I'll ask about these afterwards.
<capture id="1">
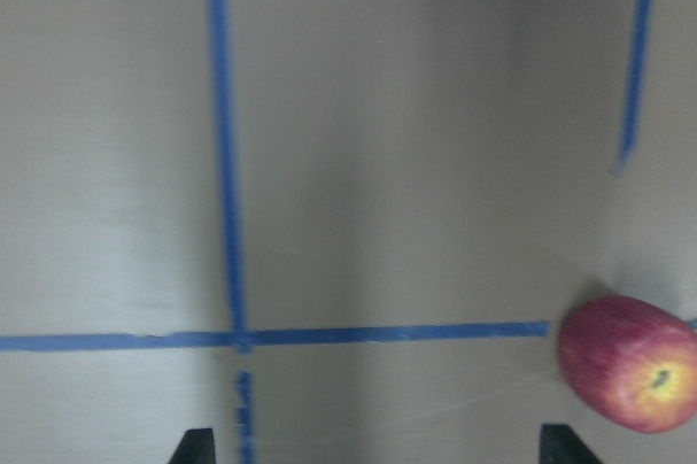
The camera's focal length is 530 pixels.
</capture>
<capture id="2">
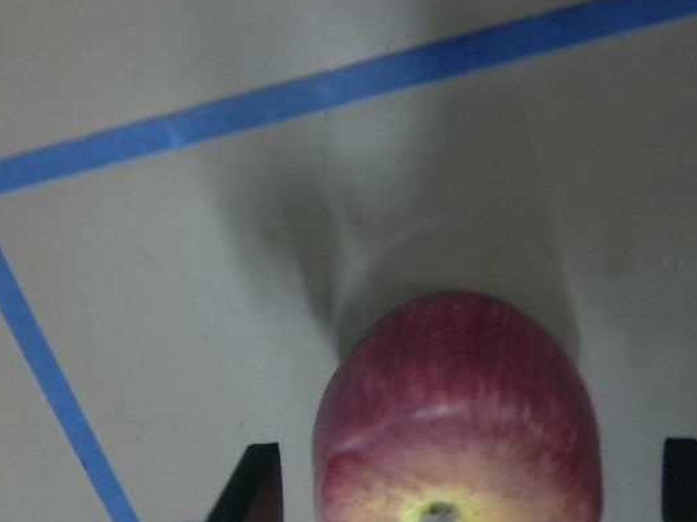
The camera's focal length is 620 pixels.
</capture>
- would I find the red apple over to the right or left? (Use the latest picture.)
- Right.
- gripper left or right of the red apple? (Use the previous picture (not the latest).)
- Left.
